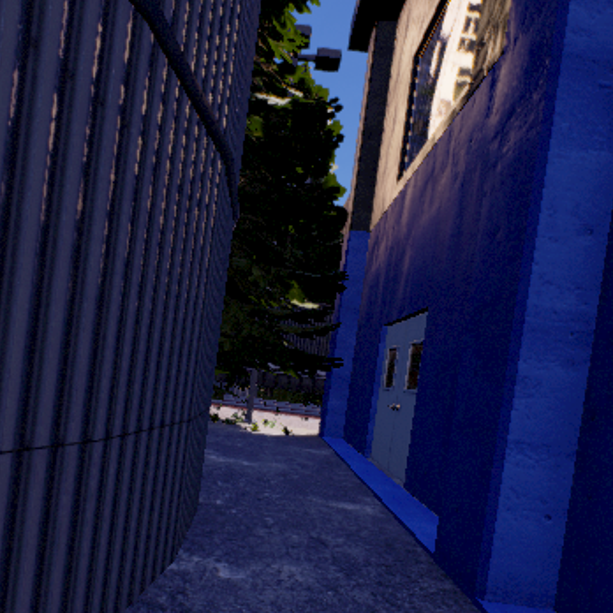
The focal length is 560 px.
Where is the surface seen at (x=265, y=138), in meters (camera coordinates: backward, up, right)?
(-11.02, 3.03, -0.85)

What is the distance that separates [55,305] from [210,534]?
2.98 metres

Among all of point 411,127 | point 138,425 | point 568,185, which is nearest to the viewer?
point 138,425

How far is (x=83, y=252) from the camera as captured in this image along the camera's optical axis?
211cm

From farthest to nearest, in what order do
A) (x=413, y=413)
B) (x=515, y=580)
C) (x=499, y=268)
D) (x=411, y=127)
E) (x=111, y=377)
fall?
(x=411, y=127)
(x=413, y=413)
(x=499, y=268)
(x=515, y=580)
(x=111, y=377)

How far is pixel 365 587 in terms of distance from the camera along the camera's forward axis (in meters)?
3.65

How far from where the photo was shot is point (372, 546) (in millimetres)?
4666

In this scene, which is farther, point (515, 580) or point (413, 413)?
point (413, 413)

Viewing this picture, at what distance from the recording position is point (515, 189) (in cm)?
433

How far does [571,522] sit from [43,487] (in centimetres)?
328

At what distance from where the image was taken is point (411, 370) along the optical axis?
8770mm

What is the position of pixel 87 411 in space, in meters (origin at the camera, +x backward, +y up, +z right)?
(-2.17, -0.43, -0.90)

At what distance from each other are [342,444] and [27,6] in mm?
11333

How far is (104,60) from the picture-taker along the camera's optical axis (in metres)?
2.20

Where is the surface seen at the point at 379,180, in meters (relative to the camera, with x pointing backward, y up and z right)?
(-13.96, 2.80, 1.59)

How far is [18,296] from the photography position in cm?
178

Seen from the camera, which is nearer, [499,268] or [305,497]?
[499,268]

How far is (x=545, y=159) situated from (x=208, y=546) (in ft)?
11.6

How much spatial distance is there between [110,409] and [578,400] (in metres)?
3.01

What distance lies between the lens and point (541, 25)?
4.42m

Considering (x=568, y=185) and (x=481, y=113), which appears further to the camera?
(x=481, y=113)

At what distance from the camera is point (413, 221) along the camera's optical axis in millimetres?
9745

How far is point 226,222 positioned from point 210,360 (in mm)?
1112
